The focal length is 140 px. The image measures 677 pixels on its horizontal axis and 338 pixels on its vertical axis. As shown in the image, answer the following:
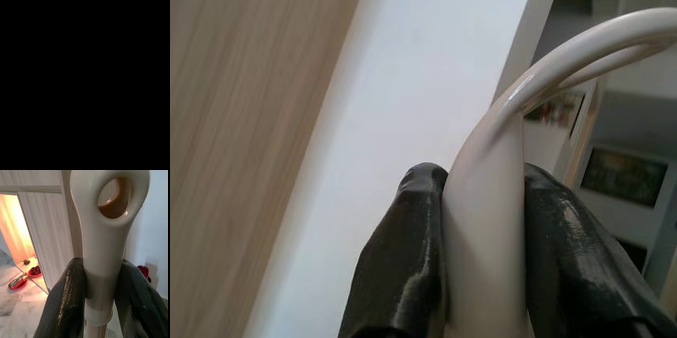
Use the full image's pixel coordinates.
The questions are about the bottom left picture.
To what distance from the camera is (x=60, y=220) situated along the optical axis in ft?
1.857

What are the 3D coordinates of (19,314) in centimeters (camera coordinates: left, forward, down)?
(45.7, 102.0, 42.4)

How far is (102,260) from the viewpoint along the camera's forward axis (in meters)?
0.069

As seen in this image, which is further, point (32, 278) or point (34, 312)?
point (32, 278)

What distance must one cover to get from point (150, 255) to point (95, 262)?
2.872ft

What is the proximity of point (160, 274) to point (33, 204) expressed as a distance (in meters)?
0.814

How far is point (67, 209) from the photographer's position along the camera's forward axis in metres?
0.509

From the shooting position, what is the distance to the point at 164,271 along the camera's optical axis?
2.724 ft

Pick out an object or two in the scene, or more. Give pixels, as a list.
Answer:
- broom handle (108, 222)

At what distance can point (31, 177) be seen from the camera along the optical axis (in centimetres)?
57.5

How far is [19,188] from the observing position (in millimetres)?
687

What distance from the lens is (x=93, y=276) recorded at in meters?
0.072

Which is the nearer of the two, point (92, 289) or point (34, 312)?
point (92, 289)

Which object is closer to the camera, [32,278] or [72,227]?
[72,227]

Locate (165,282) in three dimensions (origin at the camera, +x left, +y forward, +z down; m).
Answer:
(-0.506, 0.856, 0.176)

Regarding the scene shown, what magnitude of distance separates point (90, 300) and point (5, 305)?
123.1 cm

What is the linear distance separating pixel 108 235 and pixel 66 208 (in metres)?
0.473

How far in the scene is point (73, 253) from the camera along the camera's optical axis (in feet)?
2.000
